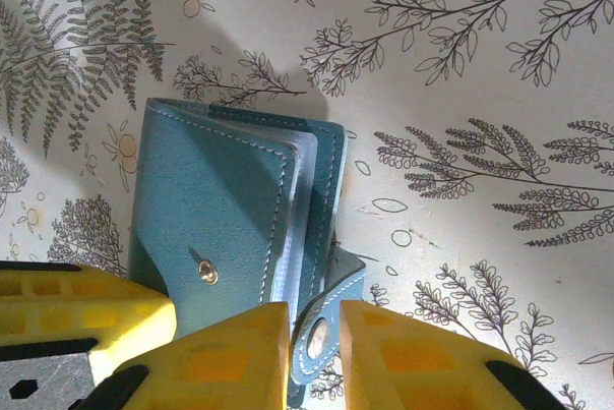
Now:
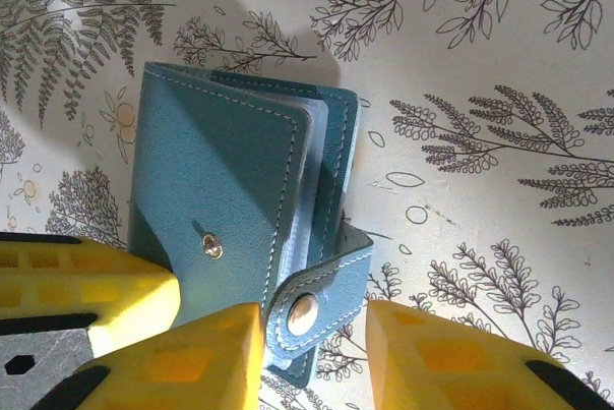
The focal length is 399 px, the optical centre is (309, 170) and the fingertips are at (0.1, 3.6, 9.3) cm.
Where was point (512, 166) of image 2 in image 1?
[487, 192]
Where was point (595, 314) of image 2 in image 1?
[568, 329]
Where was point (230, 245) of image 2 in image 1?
[225, 271]
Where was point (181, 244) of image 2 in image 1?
[178, 270]
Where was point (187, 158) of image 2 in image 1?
[185, 188]
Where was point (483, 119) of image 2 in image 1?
[459, 149]
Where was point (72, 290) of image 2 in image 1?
[73, 316]
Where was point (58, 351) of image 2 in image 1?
[60, 375]
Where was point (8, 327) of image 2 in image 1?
[13, 352]
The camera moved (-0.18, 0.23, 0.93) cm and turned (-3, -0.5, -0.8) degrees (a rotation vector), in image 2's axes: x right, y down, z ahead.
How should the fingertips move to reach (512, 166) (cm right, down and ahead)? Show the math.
Match in image 1: (487, 192)
Lens distortion: small
With the camera's turn undone = (487, 192) rotated by (3, 0.5, 0.8) degrees = (491, 174)
Disparity in x = 491 − 512 = -21 px
Pixels from centre = 491 − 309 = 182 px
Depth = (focal length × move right − pixels from centre × move ahead) / disparity = (399 × (-0.18) − 182 × 0.93) / (-21) = (-71.82 − 169.26) / (-21) = -241.08 / (-21) = 11.5 cm
Right of the camera = (x − centre x) × depth / focal length = (512 − 309) × 11.5 / 399 = 5.9 cm
Down from the camera = (y − centre y) × depth / focal length = (166 − 170) × 11.5 / 399 = -0.1 cm
From the fingertips = (right, down, depth) − fingertips = (5.9, -0.1, 11.5) − (0.1, 3.6, 9.3) = (5.8, -3.7, 2.2) cm
Would the fingertips close on that exact spot? no
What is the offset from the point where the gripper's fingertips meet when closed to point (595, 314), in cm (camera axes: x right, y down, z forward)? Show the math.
Match in image 1: (568, 329)
Lens distortion: small
With the camera's turn undone = (568, 329) rotated by (3, 0.5, 0.8) degrees = (566, 310)
Disparity in x = 566 − 595 = -29 px
Pixels from centre = 566 − 309 = 257 px
Depth = (focal length × move right − pixels from centre × move ahead) / disparity = (399 × (-0.18) − 257 × 0.93) / (-29) = (-71.82 − 239.01) / (-29) = -310.83 / (-29) = 10.7 cm
Right of the camera = (x − centre x) × depth / focal length = (595 − 309) × 10.7 / 399 = 7.7 cm
Down from the camera = (y − centre y) × depth / focal length = (314 − 170) × 10.7 / 399 = 3.9 cm
From the fingertips = (right, down, depth) − fingertips = (7.7, 3.9, 10.7) − (0.1, 3.6, 9.3) = (7.6, 0.3, 1.4) cm
Would the fingertips close on that exact spot? no
